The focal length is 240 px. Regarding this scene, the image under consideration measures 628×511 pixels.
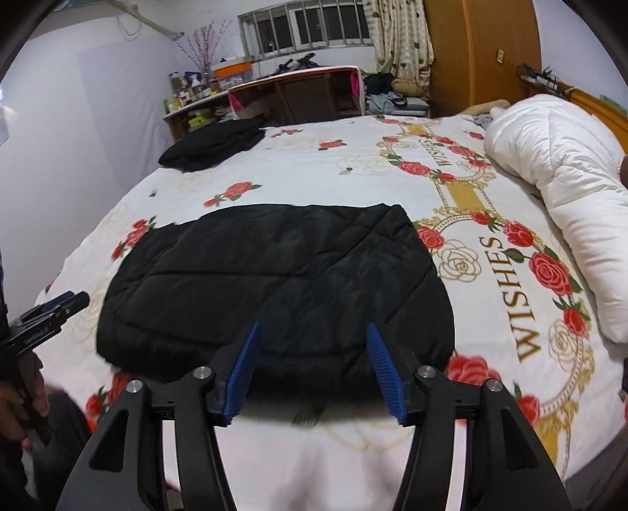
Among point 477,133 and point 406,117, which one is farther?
point 406,117

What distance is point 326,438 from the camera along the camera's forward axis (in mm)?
212

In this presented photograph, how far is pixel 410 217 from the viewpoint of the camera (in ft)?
1.547

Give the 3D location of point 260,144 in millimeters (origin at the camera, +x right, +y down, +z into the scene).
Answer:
(-232, -487, 973)

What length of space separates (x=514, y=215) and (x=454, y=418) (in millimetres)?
614

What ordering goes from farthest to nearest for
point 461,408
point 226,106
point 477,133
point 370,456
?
1. point 226,106
2. point 477,133
3. point 370,456
4. point 461,408

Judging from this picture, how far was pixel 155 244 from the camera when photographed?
13.21 inches

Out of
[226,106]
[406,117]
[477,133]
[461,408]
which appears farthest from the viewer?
[226,106]

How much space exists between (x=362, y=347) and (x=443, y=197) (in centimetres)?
47.2

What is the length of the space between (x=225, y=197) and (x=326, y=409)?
595mm

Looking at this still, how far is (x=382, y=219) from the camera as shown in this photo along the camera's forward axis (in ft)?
0.970

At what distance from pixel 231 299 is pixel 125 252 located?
0.520 meters

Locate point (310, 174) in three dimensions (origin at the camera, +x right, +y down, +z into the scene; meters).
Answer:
(-0.011, -0.232, 0.670)

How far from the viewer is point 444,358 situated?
0.602 feet

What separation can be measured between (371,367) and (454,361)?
146 mm

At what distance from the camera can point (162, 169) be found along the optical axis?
0.859 metres

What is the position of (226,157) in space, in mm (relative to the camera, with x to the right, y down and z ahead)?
(-358, -407, 902)

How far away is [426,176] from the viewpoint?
59.1 centimetres

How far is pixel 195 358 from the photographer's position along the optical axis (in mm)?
204

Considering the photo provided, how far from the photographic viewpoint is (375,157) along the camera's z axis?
713 millimetres

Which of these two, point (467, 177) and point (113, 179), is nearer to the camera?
point (467, 177)

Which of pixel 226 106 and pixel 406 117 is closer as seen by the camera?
pixel 406 117

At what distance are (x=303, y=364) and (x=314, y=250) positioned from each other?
0.120 m
